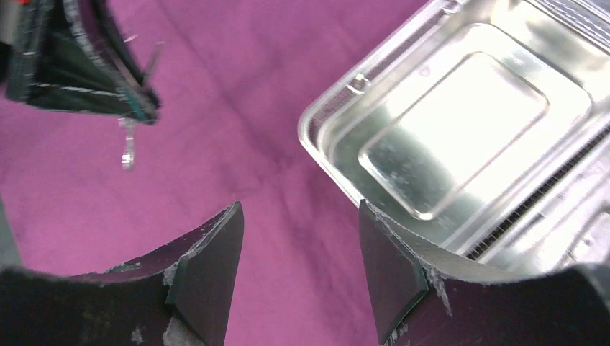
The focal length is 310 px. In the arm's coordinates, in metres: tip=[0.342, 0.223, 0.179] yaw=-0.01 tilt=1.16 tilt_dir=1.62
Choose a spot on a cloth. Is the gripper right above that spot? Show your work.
Cloth: at (257, 54)
Spot straight below the gripper: (327, 234)
Gap right in the picture ≈ -0.079 m
Gap up in the picture ≈ 0.212 m
Picture right, in the arm's axes = (cos(yaw), sin(yaw)) = (cos(-0.01), sin(-0.01)) = (1.000, -0.010)
Picture up, in the arm's axes = (-sin(yaw), cos(yaw)) = (0.010, 1.000)
Move = gap right × picture right + gap up × picture up = -0.079 × (1.000, -0.010) + 0.212 × (0.010, 1.000) = (-0.077, 0.213) m
Target = tip + move = (0.342, 0.223) + (-0.077, 0.213) = (0.265, 0.436) m
Distance to move = √((-0.077)² + 0.213²) = 0.226 m
Lined up (within 0.02 m)? 0.226 ≥ 0.02, so no
